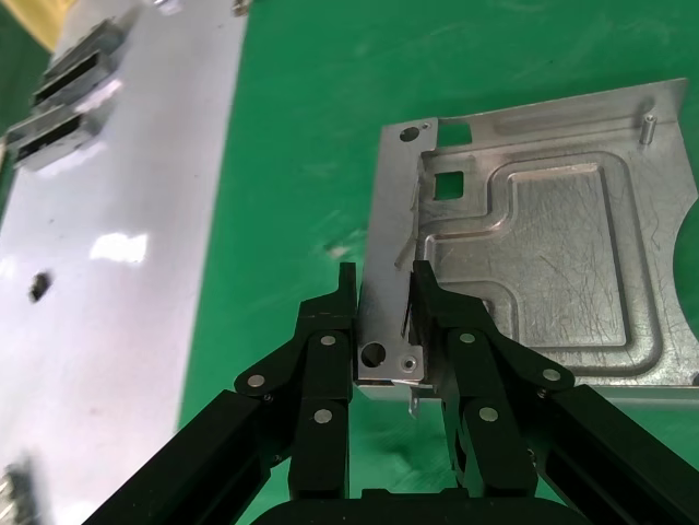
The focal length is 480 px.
Now find how far the plate at (555, 263) is from the spot at (164, 186). Answer in millimeters.
Answer:
396
Give the depth of the plate at (555, 263) relative to the camera. Answer in millimeters.
Answer:
175
Which is further into the scene, the spot at (57, 404) or the spot at (685, 198)?
Answer:
spot at (57, 404)
How far off is the spot at (348, 103) from whoever took this picture in millimeters?
Answer:
252
Is the spot at (660, 81) or is the spot at (461, 307) the farther one from the camera?
Answer:
spot at (660, 81)
